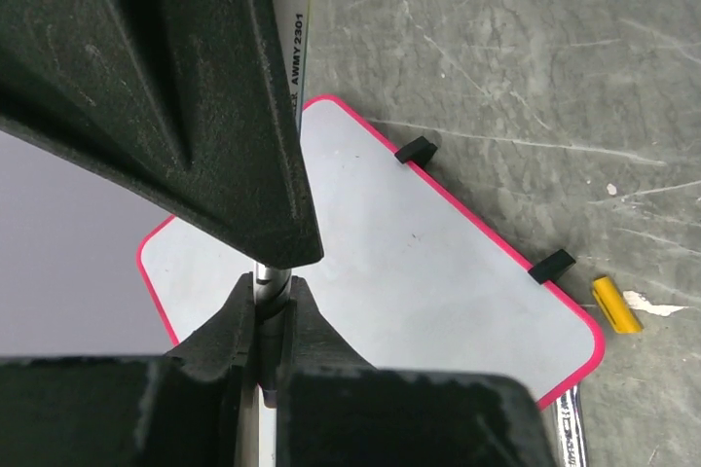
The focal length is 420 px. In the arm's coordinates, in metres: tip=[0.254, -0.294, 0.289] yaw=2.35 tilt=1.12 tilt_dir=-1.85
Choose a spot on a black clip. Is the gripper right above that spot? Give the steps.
Black clip: pixel (552, 264)
Where the gripper would land: (515, 265)
Offset right in the picture ≈ 0.023 m
Offset up in the picture ≈ 0.002 m
Picture right, in the arm's axes = (cos(yaw), sin(yaw)) = (cos(2.35), sin(2.35)) = (-0.703, 0.711)
Picture up, in the arm's axes = (-sin(yaw), cos(yaw)) = (-0.711, -0.703)
Move = offset right * picture right + offset up * picture up = 0.023 * (-0.703, 0.711) + 0.002 * (-0.711, -0.703) = (-0.018, 0.015) m
Target = tip + move = (0.254, -0.294) + (-0.018, 0.015) = (0.236, -0.279) m
Length of the move = sqrt((-0.018)^2 + 0.015^2) = 0.023 m
Lined up (within 0.02 m)? 0.023 >= 0.02, so no
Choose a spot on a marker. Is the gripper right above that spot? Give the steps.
Marker: pixel (273, 292)
Where the gripper would land: (515, 265)
Offset right in the picture ≈ 0.027 m (measured parallel to the ground, though from here the point appears left of the landing spot)
Offset up in the picture ≈ 0.002 m
Picture right, in the arm's axes = (cos(yaw), sin(yaw)) = (cos(2.35), sin(2.35)) = (-0.703, 0.711)
Picture up, in the arm's axes = (-sin(yaw), cos(yaw)) = (-0.711, -0.703)
Move = offset right * picture right + offset up * picture up = 0.027 * (-0.703, 0.711) + 0.002 * (-0.711, -0.703) = (-0.020, 0.018) m
Target = tip + move = (0.254, -0.294) + (-0.020, 0.018) = (0.234, -0.276) m
Length of the move = sqrt((-0.020)^2 + 0.018^2) = 0.027 m
Lined up (within 0.02 m)? 0.027 >= 0.02, so no
